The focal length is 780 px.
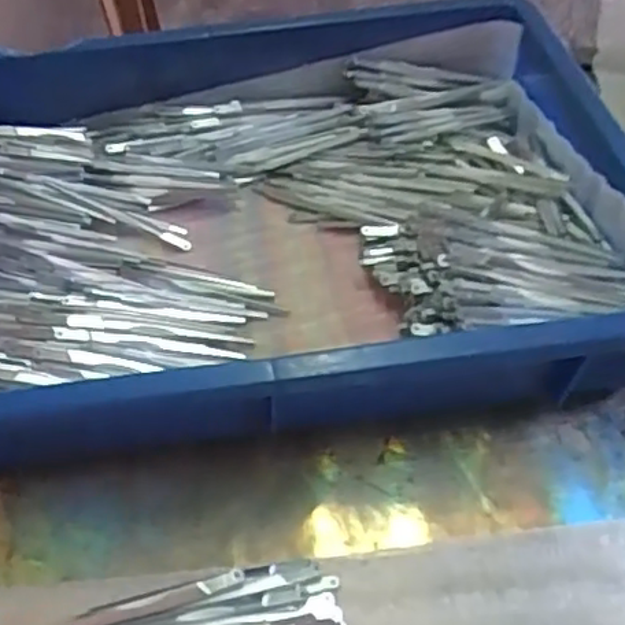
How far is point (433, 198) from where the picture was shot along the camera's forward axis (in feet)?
1.582

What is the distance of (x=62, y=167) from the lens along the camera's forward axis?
49.6cm

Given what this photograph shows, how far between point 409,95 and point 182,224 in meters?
0.179

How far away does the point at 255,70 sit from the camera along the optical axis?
0.526 meters

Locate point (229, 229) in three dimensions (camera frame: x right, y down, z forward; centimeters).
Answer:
(-5.4, -5.3, 49.4)

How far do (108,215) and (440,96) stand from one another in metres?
0.238

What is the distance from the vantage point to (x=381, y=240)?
1.533 ft

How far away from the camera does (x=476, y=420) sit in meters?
0.412

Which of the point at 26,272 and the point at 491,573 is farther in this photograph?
the point at 26,272

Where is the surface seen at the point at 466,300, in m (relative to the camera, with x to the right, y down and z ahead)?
(0.073, -0.006, 0.389)

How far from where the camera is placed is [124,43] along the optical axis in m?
0.501

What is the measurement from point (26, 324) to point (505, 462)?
0.262 meters

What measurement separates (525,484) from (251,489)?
13.4 cm

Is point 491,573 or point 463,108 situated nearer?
point 491,573

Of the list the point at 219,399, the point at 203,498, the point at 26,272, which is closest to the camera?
the point at 219,399

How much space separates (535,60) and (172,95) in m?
0.245

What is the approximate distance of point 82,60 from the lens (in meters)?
0.502

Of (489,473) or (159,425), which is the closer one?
(159,425)

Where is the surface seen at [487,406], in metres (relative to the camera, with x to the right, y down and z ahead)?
(0.089, 0.049, 0.414)

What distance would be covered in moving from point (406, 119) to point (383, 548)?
28.5 centimetres

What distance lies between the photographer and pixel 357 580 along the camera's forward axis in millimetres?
354

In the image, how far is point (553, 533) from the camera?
373 mm

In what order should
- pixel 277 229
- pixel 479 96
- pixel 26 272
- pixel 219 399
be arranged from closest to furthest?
1. pixel 219 399
2. pixel 26 272
3. pixel 277 229
4. pixel 479 96
